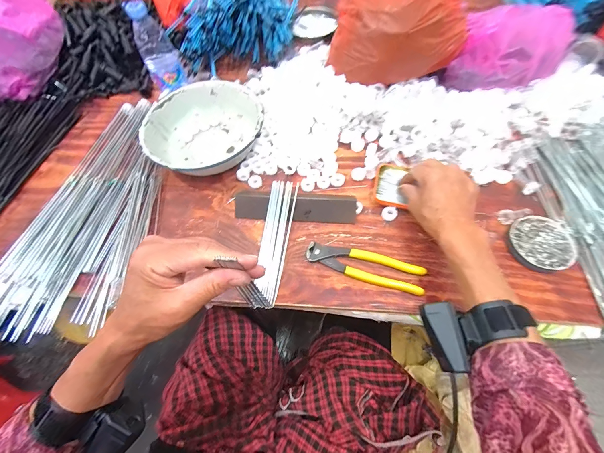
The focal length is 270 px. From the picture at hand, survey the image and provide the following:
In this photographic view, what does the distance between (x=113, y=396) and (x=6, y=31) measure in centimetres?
71.6

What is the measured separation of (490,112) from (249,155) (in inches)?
17.73

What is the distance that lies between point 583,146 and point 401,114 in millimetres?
307

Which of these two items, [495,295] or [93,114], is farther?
[93,114]

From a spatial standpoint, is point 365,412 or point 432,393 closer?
point 365,412

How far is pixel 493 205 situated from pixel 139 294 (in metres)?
0.502

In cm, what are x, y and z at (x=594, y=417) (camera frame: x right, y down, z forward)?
(68.7, 45.0, 63.9)

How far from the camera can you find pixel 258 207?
17.96 inches

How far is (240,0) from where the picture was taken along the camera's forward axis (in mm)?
605

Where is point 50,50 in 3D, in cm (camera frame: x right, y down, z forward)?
(-53.5, -37.5, 57.9)

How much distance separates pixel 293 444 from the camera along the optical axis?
0.417 m

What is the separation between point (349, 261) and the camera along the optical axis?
1.320 feet

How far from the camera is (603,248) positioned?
0.386m

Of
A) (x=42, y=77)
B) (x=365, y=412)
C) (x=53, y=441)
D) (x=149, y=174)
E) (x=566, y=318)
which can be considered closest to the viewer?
(x=53, y=441)

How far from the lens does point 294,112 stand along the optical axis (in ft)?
1.734

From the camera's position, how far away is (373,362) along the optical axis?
18.61 inches

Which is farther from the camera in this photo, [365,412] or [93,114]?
[93,114]

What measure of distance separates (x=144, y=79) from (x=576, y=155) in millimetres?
861

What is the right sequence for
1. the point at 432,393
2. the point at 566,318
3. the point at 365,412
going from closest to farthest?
the point at 566,318 → the point at 365,412 → the point at 432,393

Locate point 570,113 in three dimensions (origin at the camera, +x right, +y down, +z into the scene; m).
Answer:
(0.486, -0.204, 0.492)

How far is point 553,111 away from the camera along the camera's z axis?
0.494 m

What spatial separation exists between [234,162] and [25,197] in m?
0.389

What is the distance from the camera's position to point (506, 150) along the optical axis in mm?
463
